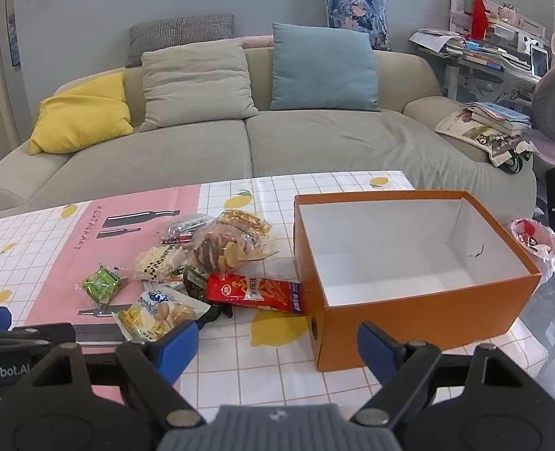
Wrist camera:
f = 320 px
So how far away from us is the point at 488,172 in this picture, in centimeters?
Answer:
87.8 cm.
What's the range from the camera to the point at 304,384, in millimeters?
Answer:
332 mm.
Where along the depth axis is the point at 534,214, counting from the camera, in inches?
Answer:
40.5 in.
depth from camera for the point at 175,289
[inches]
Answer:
17.8 in.
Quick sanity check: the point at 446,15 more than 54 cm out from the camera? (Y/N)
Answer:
Y.
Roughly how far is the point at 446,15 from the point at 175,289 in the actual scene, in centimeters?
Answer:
190.0 cm.
